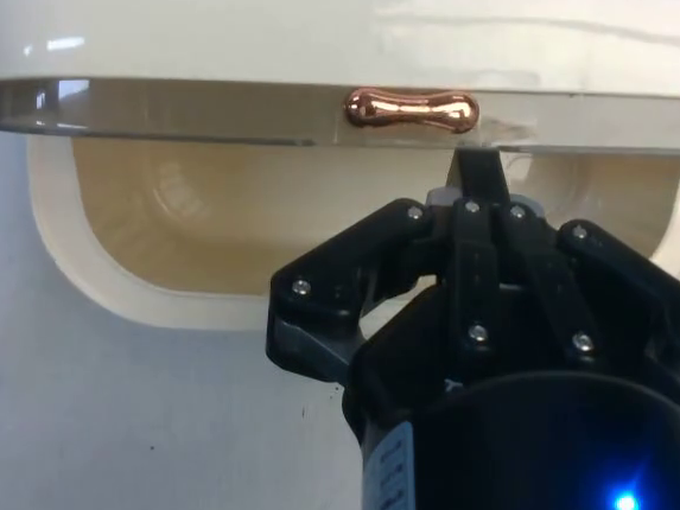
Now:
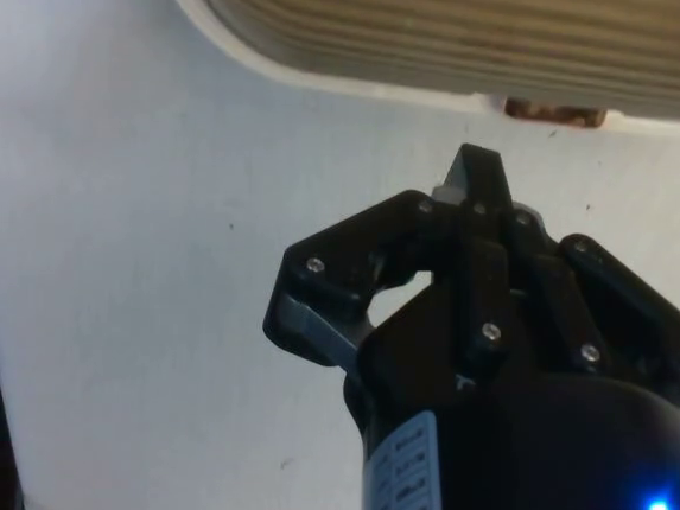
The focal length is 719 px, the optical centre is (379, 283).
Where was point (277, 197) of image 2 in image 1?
[200, 414]
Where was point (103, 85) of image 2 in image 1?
[43, 334]
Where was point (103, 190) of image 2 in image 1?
[44, 424]
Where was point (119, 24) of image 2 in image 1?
[55, 283]
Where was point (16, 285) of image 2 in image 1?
out of view
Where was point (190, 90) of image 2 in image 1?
[118, 330]
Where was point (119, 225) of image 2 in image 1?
[58, 455]
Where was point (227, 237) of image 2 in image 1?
[157, 456]
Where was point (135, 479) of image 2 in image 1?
out of view
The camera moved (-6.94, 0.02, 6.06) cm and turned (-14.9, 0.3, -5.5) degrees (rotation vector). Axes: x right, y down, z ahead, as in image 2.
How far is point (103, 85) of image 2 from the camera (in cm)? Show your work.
In image 1: (43, 334)
Lens distortion: small
Corrected for the turn = (43, 334) rotated by (14.9, -0.3, 5.5) degrees = (37, 112)
Shift in x = 37 - 103 = -66 px
Pixels from centre = 37 - 379 = -342 px
Depth = (focal length * move right - pixels from centre * move ahead) / shift = (719 * (-6.94) - (-342) * 6.06) / (-66) = (-4989.86 - (-2072.52)) / (-66) = -2917.34 / (-66) = 44.2 cm
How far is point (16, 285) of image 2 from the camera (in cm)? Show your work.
In image 1: out of view, so can't triangulate
Depth by eye: about 51.8 cm
